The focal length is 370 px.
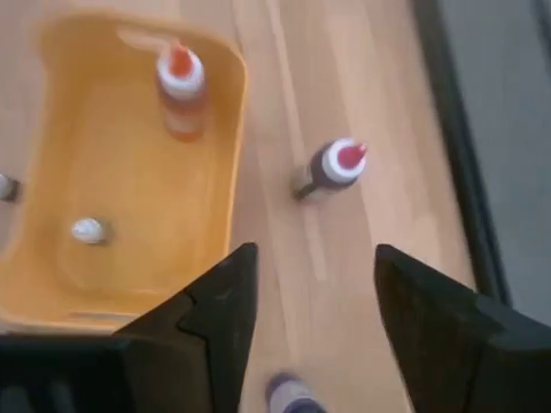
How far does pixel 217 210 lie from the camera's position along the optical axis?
300 millimetres

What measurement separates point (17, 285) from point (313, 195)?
22.1 cm

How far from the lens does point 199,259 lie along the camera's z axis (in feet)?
1.02

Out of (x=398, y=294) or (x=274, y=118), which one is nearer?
(x=398, y=294)

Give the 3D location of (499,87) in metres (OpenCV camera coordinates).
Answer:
(0.867, -0.458, 1.422)

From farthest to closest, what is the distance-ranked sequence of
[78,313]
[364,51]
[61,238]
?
[364,51]
[61,238]
[78,313]

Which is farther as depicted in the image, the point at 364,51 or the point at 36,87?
the point at 364,51

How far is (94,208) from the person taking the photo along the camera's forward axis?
11.84 inches

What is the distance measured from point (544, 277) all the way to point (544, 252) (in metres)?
0.09

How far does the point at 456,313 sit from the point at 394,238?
0.976ft

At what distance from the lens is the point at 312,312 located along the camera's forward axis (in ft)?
1.08

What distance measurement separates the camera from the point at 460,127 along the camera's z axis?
0.37 metres

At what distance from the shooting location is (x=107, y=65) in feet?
0.95

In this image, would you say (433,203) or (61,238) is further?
(433,203)

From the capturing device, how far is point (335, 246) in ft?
1.12

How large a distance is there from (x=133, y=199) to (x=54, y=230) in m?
0.06

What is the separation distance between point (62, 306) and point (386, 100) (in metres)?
0.33

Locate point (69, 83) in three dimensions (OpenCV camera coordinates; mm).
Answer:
(-154, -93, 279)

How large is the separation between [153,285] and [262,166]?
0.14 metres

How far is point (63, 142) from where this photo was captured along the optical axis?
0.929 ft

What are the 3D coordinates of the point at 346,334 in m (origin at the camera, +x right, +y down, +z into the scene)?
(0.063, 0.114, 0.331)

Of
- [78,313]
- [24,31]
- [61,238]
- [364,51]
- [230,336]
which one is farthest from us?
[364,51]

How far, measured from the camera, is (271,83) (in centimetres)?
35.3
